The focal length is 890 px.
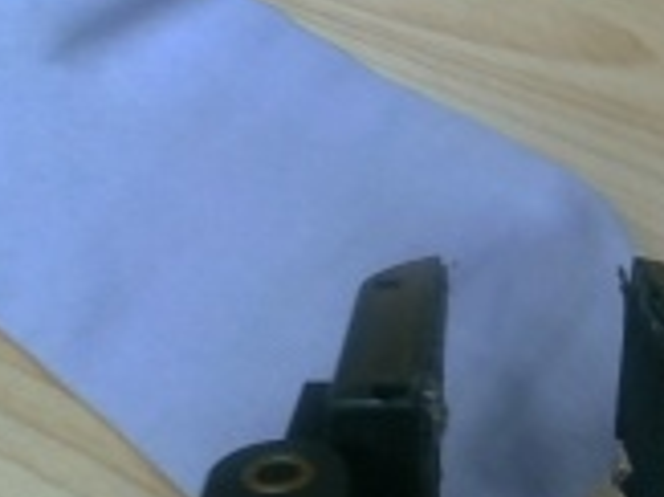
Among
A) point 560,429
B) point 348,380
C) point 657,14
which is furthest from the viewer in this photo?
point 657,14

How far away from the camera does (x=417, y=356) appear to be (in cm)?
8.1

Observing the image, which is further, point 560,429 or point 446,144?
point 446,144

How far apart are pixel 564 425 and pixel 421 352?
0.064 m

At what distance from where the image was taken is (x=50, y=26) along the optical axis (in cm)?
19.2

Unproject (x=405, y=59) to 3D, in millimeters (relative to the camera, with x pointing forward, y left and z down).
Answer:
(181, -16, -38)

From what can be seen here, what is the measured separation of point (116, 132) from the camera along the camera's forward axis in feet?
0.595

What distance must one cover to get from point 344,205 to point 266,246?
0.65 inches

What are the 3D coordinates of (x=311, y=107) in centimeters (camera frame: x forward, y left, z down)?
(17.8, 0.3, -2.8)

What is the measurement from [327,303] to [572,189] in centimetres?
5.0

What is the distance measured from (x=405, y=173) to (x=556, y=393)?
55 mm

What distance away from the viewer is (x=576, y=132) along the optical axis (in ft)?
0.559

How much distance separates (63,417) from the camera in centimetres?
16.1

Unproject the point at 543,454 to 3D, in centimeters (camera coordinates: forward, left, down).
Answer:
(13.7, -3.4, 3.3)

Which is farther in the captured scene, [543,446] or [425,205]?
[425,205]

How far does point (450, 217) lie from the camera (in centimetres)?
16.5

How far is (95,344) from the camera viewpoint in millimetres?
165

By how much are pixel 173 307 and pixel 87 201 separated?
2.8 cm

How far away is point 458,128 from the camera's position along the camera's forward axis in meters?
0.173

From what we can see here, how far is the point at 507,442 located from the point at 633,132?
6.9 cm

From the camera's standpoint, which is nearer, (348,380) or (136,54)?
(348,380)

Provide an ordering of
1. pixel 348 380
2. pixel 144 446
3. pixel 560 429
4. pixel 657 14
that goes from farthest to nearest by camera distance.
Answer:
pixel 657 14 → pixel 144 446 → pixel 560 429 → pixel 348 380

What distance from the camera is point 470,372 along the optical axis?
14.7 cm
